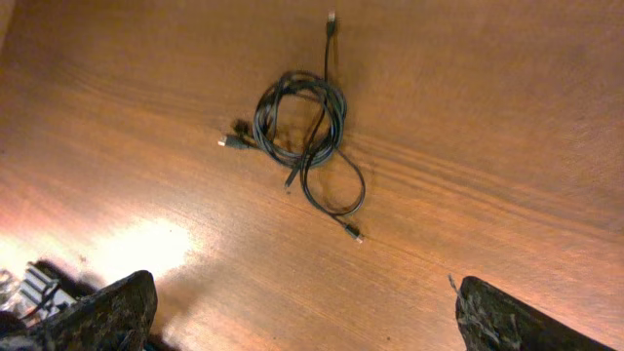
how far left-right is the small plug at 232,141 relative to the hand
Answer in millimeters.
106 mm to the left or so.
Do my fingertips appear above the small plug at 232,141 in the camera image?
No.
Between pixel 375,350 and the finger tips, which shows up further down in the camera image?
In the camera image, pixel 375,350 appears further down.
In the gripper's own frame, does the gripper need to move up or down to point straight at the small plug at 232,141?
The gripper should go down.
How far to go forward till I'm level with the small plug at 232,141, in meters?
The small plug at 232,141: 0.335 m.
